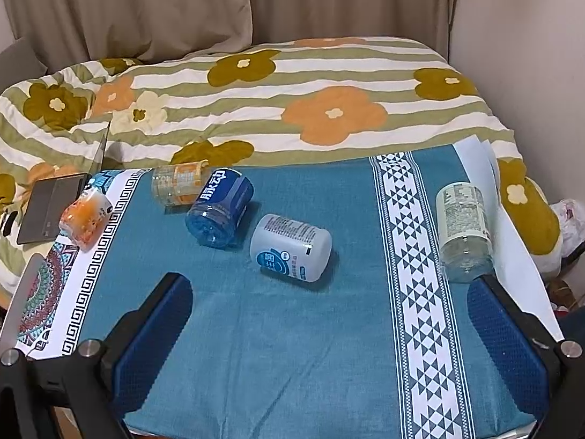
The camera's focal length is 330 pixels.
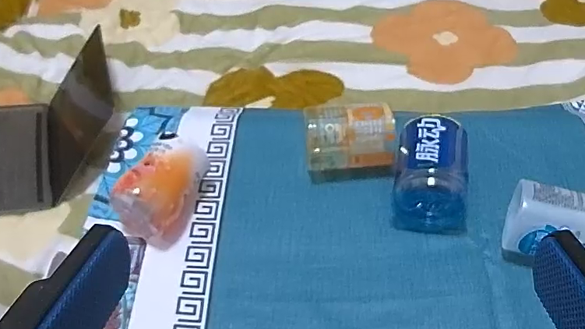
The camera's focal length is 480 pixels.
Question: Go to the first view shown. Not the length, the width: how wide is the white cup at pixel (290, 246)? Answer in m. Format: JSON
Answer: {"estimate_m": 0.062}

